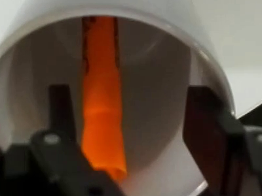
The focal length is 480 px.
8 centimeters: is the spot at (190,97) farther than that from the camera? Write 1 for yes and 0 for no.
1
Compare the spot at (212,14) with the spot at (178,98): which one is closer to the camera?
From the camera's viewpoint, the closer of the spot at (212,14) and the spot at (178,98) is the spot at (178,98).
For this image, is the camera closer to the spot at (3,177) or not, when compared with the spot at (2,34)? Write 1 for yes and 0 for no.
1
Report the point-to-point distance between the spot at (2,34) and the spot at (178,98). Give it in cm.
From the spot at (2,34) to the spot at (178,98) it is 11.4 centimeters.
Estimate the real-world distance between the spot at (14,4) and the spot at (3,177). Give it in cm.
A string stretched from the spot at (14,4) to the spot at (3,177) would measure 17.4 centimeters.
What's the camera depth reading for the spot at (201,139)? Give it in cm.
The spot at (201,139) is at a depth of 15.7 centimeters.
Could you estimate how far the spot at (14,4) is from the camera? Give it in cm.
The distance between the camera and the spot at (14,4) comes out to 26.9 centimeters.
